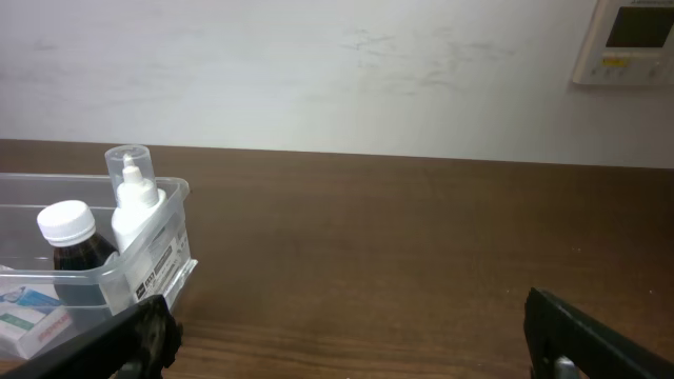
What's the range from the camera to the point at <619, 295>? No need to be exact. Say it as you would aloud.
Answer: thirty-three centimetres
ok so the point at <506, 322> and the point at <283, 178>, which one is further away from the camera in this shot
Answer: the point at <283, 178>
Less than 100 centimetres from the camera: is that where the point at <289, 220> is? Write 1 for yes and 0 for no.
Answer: 1
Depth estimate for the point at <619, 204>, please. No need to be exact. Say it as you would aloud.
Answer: forty-nine centimetres
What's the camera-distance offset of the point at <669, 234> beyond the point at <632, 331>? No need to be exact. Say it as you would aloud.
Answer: thirteen centimetres
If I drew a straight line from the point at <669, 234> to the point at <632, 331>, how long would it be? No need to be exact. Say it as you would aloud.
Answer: twenty-two centimetres
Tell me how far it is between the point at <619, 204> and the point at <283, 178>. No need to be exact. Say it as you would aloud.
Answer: fifty centimetres
